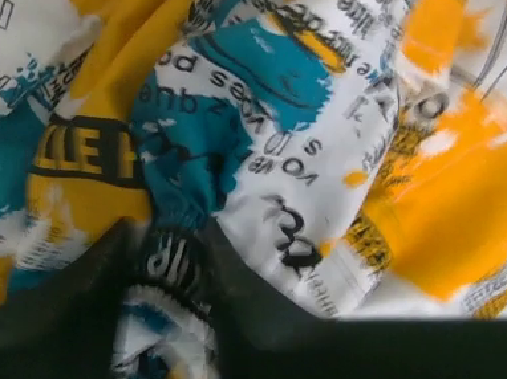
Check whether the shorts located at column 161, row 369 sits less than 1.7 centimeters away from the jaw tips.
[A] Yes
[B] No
B
